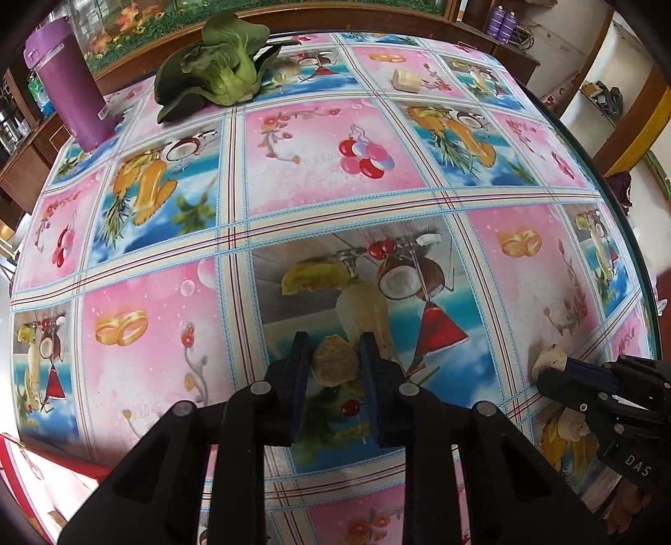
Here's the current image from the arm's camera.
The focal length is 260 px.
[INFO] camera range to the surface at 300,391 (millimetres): 88
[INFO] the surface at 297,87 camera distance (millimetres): 218
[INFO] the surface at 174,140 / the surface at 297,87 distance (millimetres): 137
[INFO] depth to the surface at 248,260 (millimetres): 142
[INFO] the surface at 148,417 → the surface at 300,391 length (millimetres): 106
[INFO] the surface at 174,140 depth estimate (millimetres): 184
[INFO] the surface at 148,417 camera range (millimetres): 105
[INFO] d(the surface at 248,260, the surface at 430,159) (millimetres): 157
